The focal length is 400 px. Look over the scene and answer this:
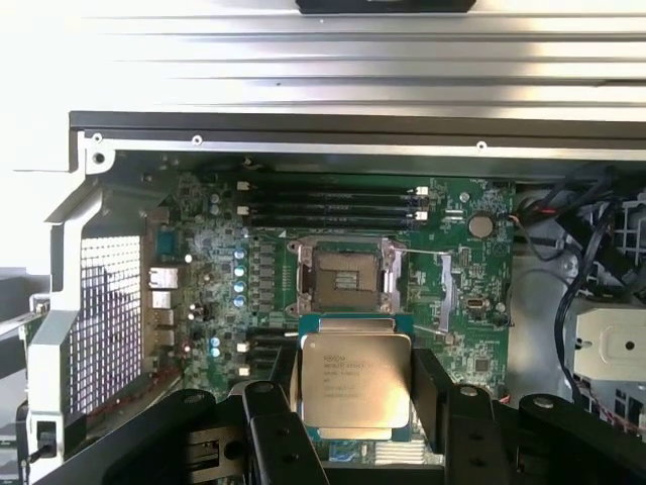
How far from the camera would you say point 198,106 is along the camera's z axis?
0.365 m

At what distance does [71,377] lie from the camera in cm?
21.3

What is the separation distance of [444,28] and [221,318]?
32.7 centimetres

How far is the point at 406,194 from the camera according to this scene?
33.9cm

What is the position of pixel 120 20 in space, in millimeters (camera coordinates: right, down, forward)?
(-189, -213, 369)

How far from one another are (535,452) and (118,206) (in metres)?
0.244

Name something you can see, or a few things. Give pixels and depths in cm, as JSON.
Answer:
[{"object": "green board", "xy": [474, 278], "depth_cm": 34.5}]

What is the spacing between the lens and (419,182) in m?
0.339

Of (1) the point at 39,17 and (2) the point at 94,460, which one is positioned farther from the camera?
(1) the point at 39,17

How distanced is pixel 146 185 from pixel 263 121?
0.384 feet

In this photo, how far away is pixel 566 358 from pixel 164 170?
32.0 cm

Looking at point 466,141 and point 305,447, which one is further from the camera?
point 466,141

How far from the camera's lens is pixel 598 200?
1.070 feet

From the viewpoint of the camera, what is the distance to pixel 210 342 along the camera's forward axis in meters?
0.346

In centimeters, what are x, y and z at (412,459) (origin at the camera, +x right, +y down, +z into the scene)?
(8.0, 18.7, 34.8)

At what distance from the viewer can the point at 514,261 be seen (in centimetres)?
35.6

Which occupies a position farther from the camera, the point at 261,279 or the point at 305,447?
the point at 261,279

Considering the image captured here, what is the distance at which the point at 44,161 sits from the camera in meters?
0.196
